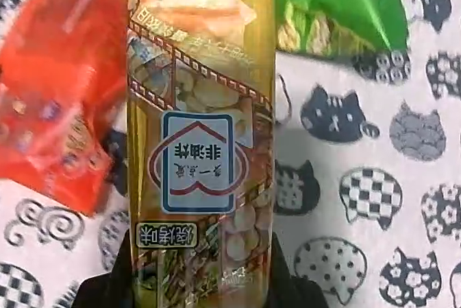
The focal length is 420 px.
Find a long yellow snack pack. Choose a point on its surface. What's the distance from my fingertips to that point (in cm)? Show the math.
Where the fingertips would meet: at (204, 256), depth ~ 12.9 cm
Long yellow snack pack: at (201, 38), depth ~ 10.1 cm
Ahead = object depth - fingertip depth = 10.1 - 12.9 = -2.8 cm
Right of the fingertips ~ -0.1 cm
Down from the fingertips ~ -6.1 cm
Distance = sqrt(ahead**2 + right**2 + down**2) = sqrt((-2.8)**2 + (-0.1)**2 + (-6.1)**2) = 6.7 cm
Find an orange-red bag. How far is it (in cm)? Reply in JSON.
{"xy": [44, 106], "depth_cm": 20.2}
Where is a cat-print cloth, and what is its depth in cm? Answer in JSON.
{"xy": [459, 183], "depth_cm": 22.5}
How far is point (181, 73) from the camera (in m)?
0.099
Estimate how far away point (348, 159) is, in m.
0.232
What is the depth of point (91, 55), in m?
0.207
